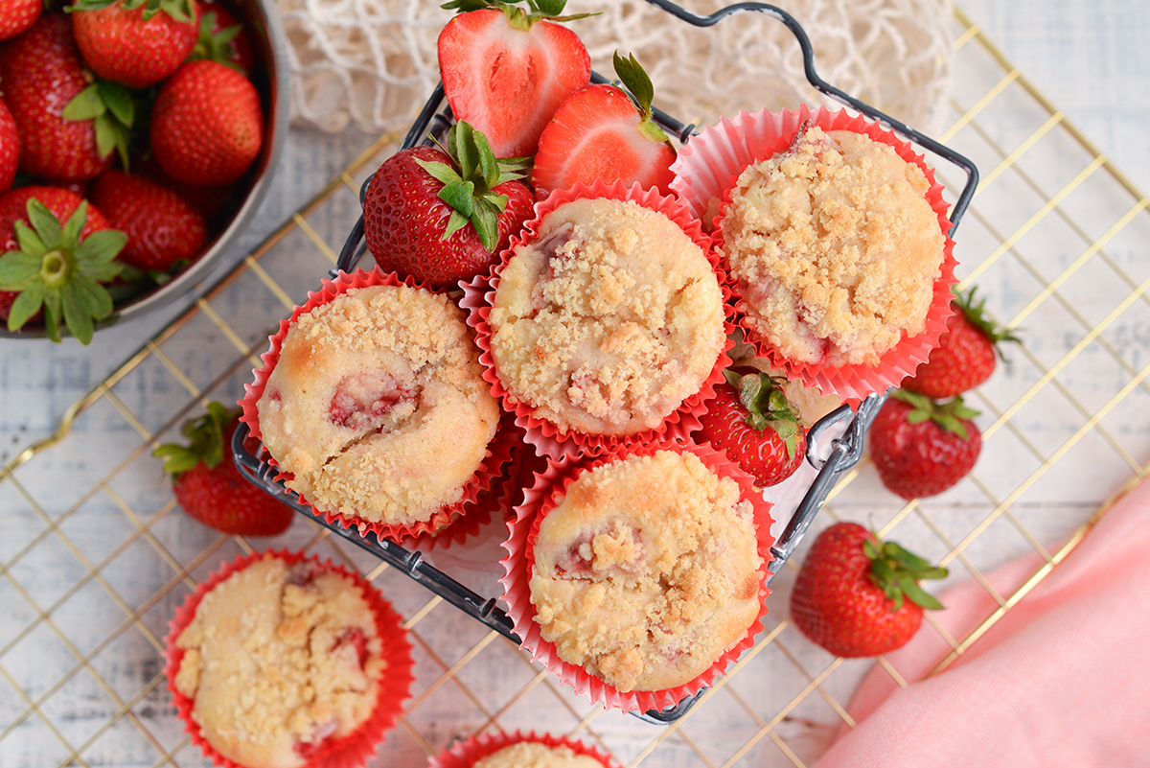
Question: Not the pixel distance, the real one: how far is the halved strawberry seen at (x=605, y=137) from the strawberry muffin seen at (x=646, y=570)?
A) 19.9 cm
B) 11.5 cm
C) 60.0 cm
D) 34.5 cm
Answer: B)

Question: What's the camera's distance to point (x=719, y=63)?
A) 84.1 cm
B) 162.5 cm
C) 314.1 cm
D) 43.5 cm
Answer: D)

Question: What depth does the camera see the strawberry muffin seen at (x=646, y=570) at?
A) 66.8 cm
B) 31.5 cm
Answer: B)

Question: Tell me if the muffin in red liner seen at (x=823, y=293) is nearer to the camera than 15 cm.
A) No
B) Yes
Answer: A)

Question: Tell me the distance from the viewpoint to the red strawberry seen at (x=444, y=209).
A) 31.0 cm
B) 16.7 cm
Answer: A)

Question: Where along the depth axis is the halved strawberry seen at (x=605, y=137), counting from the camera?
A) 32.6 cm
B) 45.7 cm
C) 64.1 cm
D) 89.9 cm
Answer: A)

